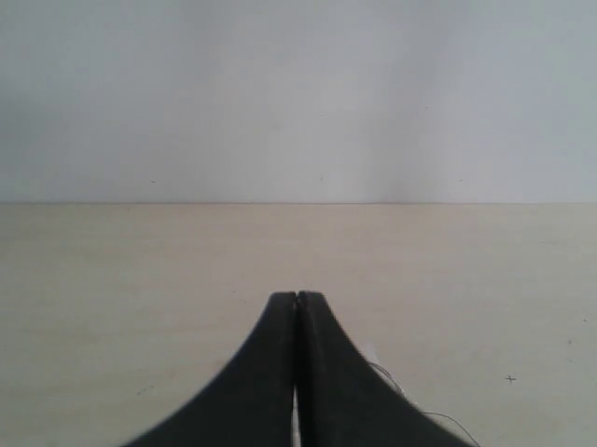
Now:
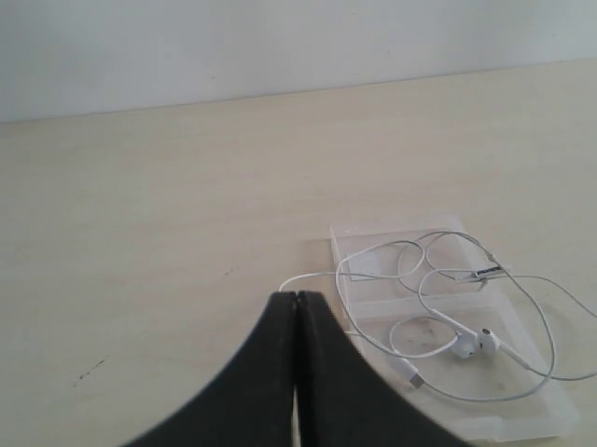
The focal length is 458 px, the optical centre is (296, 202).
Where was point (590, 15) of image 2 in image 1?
[493, 169]
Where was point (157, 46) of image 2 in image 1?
[105, 148]
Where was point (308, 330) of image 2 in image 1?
on the gripper
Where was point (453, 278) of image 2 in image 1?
hidden
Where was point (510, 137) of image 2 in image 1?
[425, 270]
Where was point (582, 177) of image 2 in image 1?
[484, 315]
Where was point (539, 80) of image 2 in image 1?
[451, 219]
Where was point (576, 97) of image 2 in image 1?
[481, 238]
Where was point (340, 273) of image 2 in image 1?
hidden
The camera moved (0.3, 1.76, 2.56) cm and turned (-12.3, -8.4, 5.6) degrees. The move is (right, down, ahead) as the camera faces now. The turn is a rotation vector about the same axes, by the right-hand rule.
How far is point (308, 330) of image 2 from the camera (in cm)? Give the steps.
In image 1: it moves with the camera, so can't triangulate
Depth by eye ~ 9.4 cm
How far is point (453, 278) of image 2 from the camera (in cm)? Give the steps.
In image 1: hidden, so can't triangulate
Depth by eye ~ 35.3 cm
